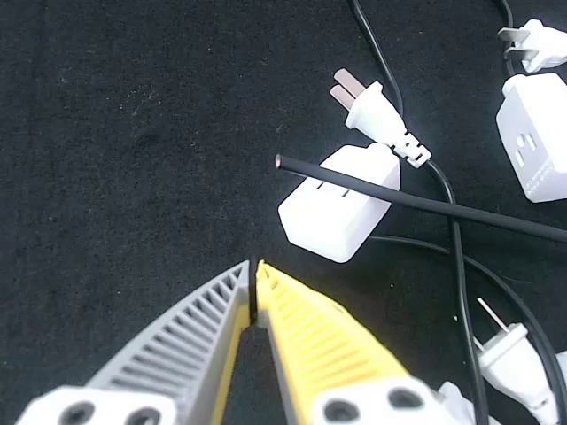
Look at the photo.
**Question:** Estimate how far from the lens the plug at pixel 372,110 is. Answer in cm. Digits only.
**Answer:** 17.1

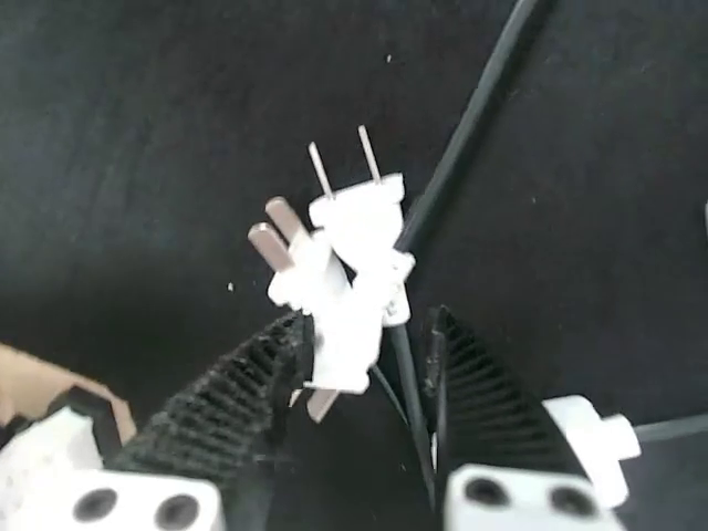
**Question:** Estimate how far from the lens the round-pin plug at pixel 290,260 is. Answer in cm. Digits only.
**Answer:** 13.6

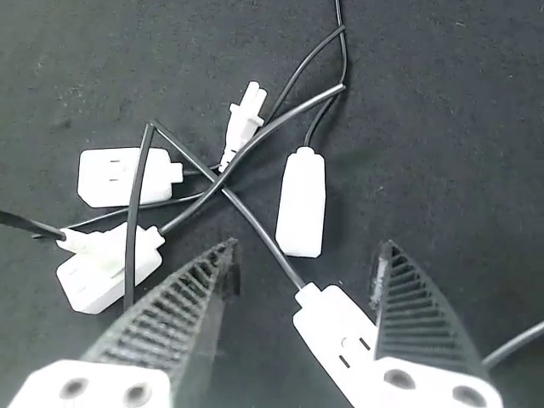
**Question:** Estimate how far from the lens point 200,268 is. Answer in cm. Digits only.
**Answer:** 11.2

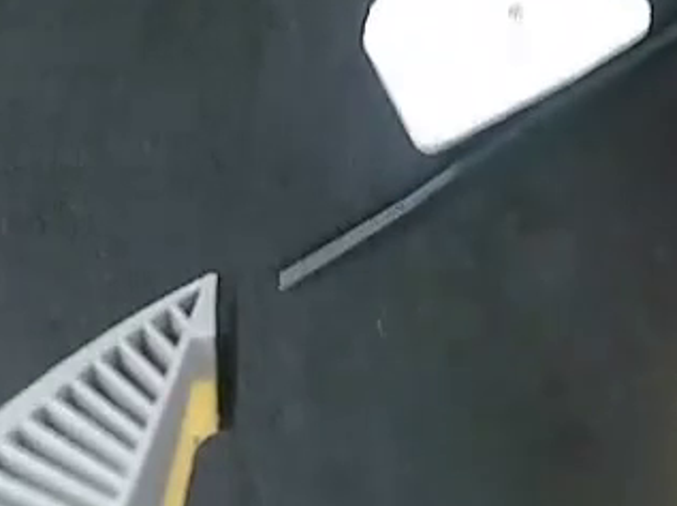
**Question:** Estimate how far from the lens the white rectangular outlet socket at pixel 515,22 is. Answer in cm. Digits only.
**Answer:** 18.2

